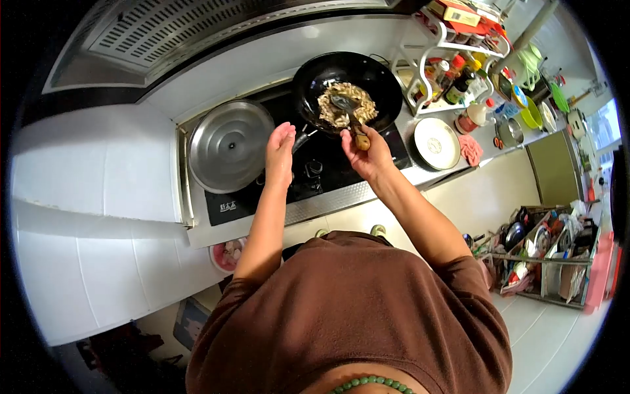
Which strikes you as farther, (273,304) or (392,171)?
(392,171)

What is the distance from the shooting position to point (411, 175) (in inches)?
25.58

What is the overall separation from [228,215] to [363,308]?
1.918 ft

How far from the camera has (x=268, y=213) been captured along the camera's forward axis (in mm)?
374

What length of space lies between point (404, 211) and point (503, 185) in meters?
2.923

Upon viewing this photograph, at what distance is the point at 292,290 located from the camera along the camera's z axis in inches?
9.65

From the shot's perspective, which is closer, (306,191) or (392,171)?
(392,171)

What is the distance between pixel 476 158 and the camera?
2.041 ft

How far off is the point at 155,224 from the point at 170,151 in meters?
0.542

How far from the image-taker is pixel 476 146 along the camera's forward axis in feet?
2.078

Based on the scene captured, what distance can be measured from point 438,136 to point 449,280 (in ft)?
1.923

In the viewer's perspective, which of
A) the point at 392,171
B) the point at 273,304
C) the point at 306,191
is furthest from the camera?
the point at 306,191

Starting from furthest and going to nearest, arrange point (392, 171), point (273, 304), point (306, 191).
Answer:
point (306, 191) → point (392, 171) → point (273, 304)

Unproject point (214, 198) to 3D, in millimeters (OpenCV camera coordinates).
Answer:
(-368, 9, 636)

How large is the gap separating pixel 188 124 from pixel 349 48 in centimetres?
74.2

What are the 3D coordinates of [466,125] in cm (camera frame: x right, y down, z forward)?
(56.7, -27.3, 59.6)

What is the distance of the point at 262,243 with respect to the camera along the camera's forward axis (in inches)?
14.53

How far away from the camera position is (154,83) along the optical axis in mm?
354

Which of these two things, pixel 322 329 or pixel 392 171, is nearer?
pixel 322 329

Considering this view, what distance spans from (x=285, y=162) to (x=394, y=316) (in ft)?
1.042

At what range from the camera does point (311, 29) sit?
635mm

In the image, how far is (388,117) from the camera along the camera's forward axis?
1.847 feet

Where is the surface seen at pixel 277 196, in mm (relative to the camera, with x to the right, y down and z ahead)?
(-80, 0, 379)
